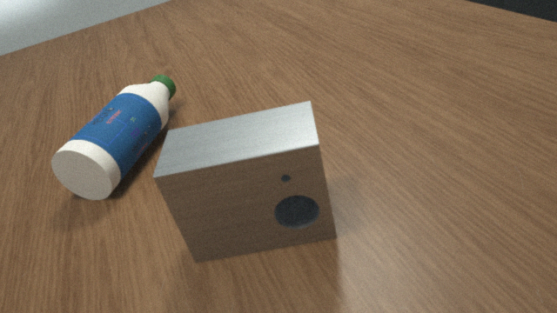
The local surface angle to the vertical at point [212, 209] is 0 deg.
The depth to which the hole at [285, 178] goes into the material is 0.2 inches.
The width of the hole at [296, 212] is 1.1 inches.
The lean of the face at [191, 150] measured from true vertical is 90 deg.
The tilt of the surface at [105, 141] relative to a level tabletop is 46 deg.
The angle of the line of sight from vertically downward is 55 deg.
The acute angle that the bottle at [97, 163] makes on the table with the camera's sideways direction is 76 deg.
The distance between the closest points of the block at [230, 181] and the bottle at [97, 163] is 3.4 inches.
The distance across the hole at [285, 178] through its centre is 0.2 inches.
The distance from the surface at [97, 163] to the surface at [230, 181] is 6.2 inches.
